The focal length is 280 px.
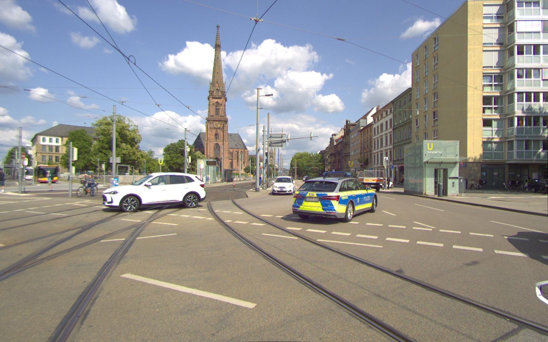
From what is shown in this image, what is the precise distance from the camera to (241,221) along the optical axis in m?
9.04

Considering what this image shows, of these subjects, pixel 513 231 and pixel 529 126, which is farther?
pixel 529 126

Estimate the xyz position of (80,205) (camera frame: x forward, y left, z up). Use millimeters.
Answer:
(13687, 9519, -1539)

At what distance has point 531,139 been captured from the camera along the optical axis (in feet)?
109

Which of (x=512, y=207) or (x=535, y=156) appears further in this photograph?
(x=535, y=156)

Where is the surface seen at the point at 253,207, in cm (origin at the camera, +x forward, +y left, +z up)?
(1307, 107, -152)

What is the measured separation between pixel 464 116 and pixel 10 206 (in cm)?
4255

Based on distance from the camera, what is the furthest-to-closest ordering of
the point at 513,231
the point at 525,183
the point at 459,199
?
the point at 525,183
the point at 459,199
the point at 513,231

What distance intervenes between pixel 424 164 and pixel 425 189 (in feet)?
6.37

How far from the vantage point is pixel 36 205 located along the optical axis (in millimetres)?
13363

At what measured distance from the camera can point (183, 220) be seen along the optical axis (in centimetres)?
929

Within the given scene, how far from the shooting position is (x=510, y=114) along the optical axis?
33.4 m

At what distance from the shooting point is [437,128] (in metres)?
41.0

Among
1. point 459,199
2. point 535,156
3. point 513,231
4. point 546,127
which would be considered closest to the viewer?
point 513,231

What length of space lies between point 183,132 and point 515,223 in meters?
33.9

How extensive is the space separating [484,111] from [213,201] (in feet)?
118

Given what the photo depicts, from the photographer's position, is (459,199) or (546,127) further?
(546,127)

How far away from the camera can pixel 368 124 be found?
75.7 m

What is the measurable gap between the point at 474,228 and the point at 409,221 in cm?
167

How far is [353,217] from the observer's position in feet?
31.5

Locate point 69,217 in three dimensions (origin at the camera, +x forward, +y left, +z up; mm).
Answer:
(9710, 7141, -1489)

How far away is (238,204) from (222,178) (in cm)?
4363

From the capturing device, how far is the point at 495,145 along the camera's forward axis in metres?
34.8
